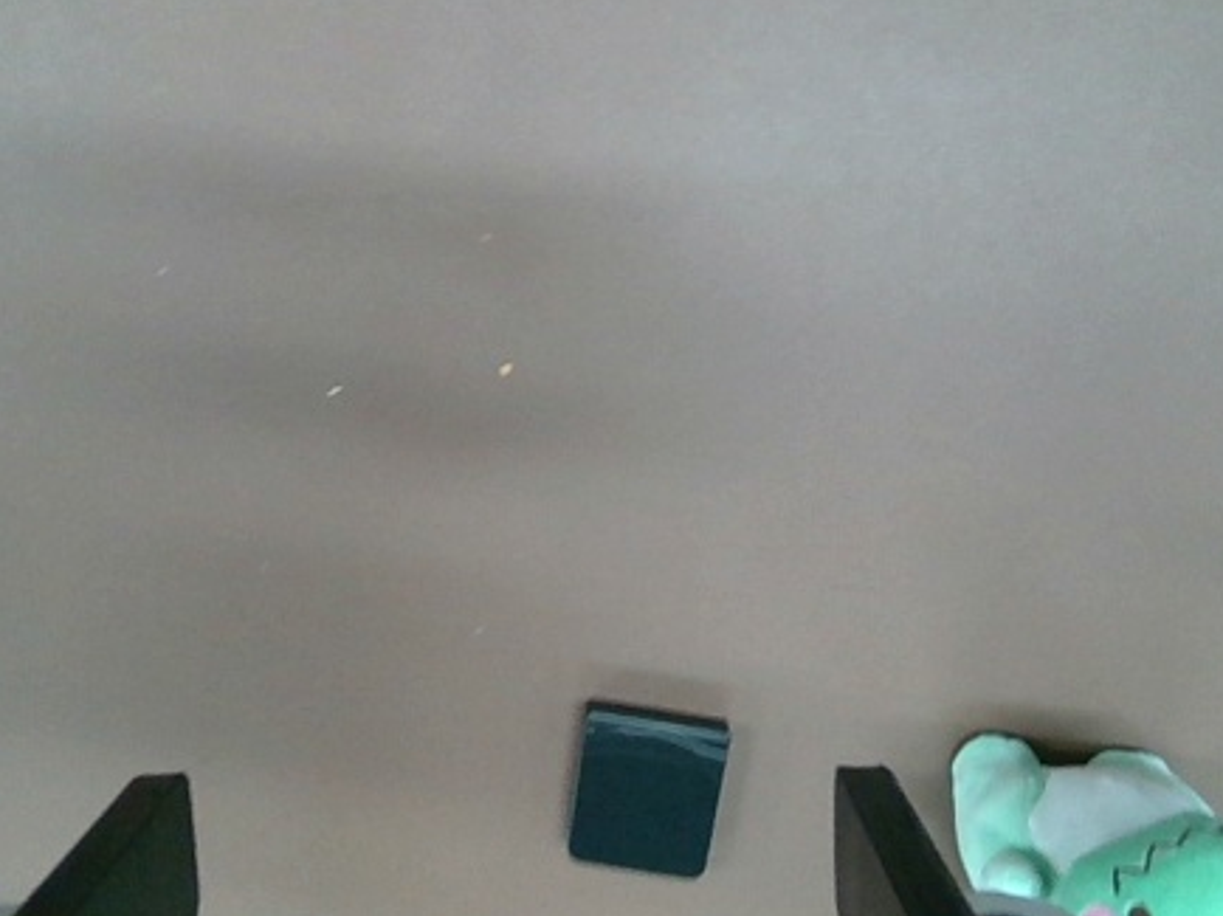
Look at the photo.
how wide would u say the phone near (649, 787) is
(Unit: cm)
7.4 cm

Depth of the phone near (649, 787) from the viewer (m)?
0.540 m

